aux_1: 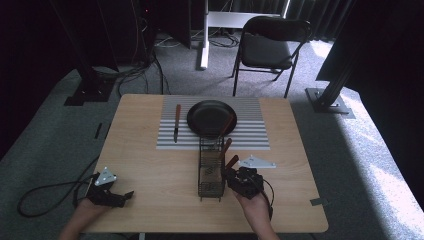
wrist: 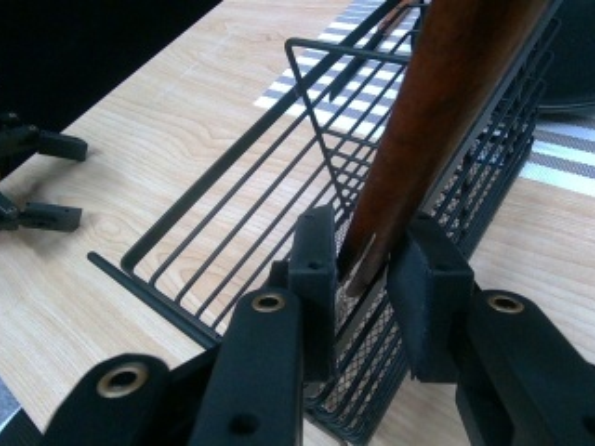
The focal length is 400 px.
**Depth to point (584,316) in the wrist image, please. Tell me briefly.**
Estimated at 20.5 centimetres.

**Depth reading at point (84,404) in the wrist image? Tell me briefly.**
I'd estimate 5.5 centimetres.

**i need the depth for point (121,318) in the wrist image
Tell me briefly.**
29.1 centimetres or so.

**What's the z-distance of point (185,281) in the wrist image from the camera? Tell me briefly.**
29.4 centimetres, roughly.

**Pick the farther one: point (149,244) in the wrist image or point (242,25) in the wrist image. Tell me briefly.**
I'd go with point (242,25) in the wrist image.

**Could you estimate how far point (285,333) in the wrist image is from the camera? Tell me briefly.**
Its depth is about 6.4 centimetres.

